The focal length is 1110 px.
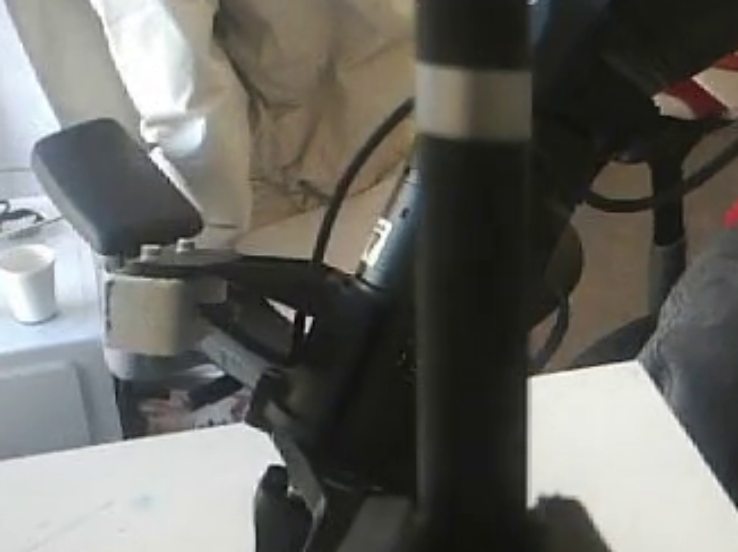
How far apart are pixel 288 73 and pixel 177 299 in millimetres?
1026

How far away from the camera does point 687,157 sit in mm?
1290

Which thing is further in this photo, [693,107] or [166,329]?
[693,107]

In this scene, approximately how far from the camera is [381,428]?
34.4 centimetres

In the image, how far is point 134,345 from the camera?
12.85 inches

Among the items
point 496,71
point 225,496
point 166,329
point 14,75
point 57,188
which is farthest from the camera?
point 14,75

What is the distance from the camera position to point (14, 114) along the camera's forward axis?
7.242ft

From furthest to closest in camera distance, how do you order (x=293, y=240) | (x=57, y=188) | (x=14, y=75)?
(x=14, y=75) → (x=293, y=240) → (x=57, y=188)

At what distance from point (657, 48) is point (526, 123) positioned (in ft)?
0.815

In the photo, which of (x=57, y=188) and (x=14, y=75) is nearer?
(x=57, y=188)

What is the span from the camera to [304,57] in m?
1.316

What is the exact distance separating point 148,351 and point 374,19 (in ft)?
3.476

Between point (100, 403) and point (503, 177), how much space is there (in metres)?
1.593

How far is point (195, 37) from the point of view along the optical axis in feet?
3.877

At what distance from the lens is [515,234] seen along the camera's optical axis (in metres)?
0.095

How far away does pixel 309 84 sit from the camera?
1354 mm

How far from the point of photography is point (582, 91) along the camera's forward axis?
1.110ft

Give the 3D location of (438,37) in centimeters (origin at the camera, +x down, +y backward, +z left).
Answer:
(-2.0, -9.2, -0.6)

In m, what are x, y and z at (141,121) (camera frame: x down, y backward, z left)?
(-0.174, -1.280, 0.254)

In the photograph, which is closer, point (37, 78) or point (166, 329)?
point (166, 329)

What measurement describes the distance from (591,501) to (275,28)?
2.724 feet

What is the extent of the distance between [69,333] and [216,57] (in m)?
0.545

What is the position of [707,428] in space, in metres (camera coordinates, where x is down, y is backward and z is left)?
(0.111, -0.789, -0.245)
